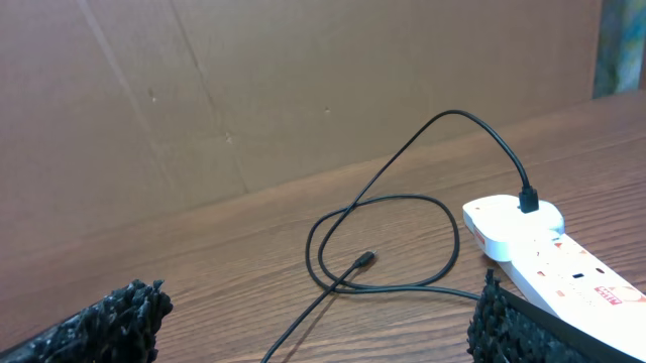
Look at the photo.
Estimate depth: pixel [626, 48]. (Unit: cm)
55.6 cm.

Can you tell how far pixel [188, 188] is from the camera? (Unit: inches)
25.7 in.

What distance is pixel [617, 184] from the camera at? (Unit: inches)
14.8 in.

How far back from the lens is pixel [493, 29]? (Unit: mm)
542 mm.

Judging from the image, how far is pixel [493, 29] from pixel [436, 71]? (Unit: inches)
4.3 in.

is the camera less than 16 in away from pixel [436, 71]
No.

